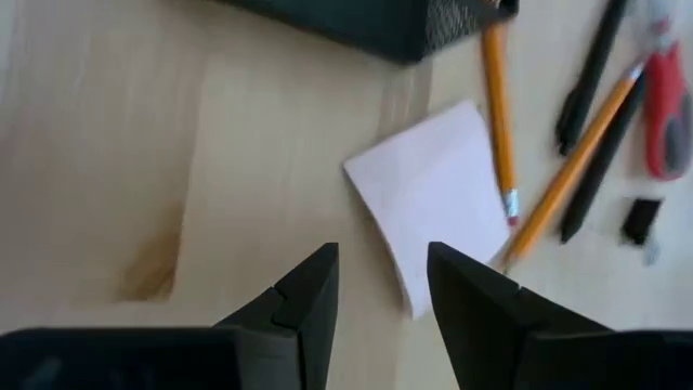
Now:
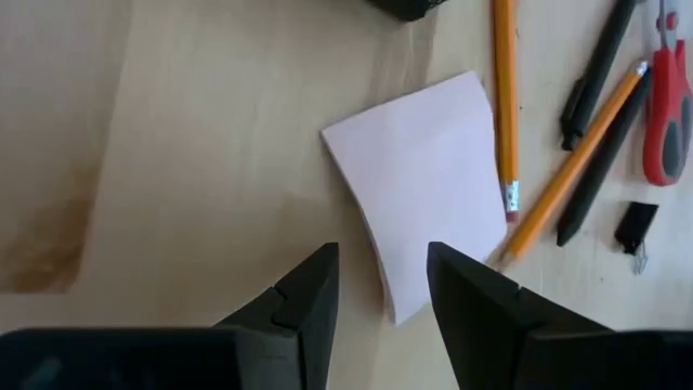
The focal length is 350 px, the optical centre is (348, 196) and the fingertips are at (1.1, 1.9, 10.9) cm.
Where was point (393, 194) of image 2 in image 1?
[403, 209]
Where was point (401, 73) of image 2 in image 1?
[404, 109]
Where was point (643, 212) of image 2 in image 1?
[645, 209]
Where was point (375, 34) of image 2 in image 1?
[380, 80]
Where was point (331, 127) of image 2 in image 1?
[352, 159]
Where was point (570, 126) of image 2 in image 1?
[565, 134]
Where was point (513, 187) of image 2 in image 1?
[512, 195]
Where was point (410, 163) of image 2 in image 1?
[417, 182]
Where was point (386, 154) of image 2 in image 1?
[395, 177]
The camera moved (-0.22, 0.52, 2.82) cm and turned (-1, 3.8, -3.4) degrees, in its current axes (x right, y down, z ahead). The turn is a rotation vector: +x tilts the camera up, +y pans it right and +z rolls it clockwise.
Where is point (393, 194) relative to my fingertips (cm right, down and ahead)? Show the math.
Match in image 1: (403, 209)
Lens distortion: small
Without the rotation = (403, 209) rotated by (1, -3.8, 3.4) degrees = (379, 205)
Shift in x = 379 - 393 = -14 px
Pixels from centre = 379 - 348 = 31 px
Depth = (focal length * move right - pixels from centre * move ahead) / shift = (350 * (-0.22) - 31 * 2.82) / (-14) = (-77 - 87.42) / (-14) = -164.42 / (-14) = 11.7 cm
Right of the camera = (x - centre x) * depth / focal length = (393 - 348) * 11.7 / 350 = 1.5 cm
Down from the camera = (y - centre y) * depth / focal length = (194 - 196) * 11.7 / 350 = -0.1 cm
Offset = (right, down, depth) - fingertips = (1.5, -0.1, 11.7) - (1.1, 1.9, 10.9) = (0.4, -2.0, 0.8) cm
Between the fingers? maybe
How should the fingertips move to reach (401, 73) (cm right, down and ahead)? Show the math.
Match in image 1: (404, 109)
Lens distortion: small
Without the rotation = (404, 109) rotated by (1, -3.8, 3.4) degrees = (386, 106)
Shift in y = 106 - 73 = 33 px
Pixels from centre = 106 - 196 = -90 px
Depth = (focal length * move down - pixels from centre * move ahead) / shift = (350 * 0.52 - (-90) * 2.82) / 33 = (182 - (-253.8)) / 33 = 435.8 / 33 = 13.2 cm
Right of the camera = (x - centre x) * depth / focal length = (401 - 348) * 13.2 / 350 = 2.0 cm
Down from the camera = (y - centre y) * depth / focal length = (73 - 196) * 13.2 / 350 = -4.6 cm
Offset = (right, down, depth) - fingertips = (2.0, -4.6, 13.2) - (1.1, 1.9, 10.9) = (0.9, -6.5, 2.3) cm
Between the fingers? no
